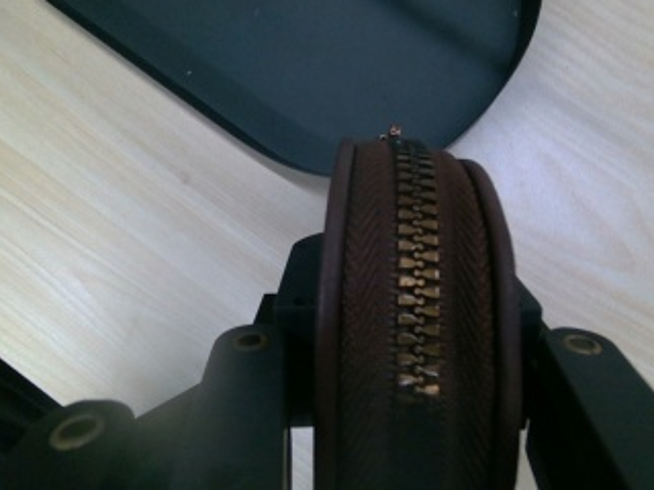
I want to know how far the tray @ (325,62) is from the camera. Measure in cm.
The z-distance from the camera to the tray @ (325,62) is 21.2 cm.
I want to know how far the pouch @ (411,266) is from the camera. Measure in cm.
The z-distance from the camera to the pouch @ (411,266) is 7.1 cm.
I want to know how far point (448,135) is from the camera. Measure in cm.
The z-distance from the camera to point (448,135) is 20.5 cm.
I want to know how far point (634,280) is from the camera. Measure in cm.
The z-distance from the camera to point (634,280) is 19.7 cm.
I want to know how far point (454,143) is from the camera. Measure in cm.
The z-distance from the camera to point (454,143) is 20.6 cm.
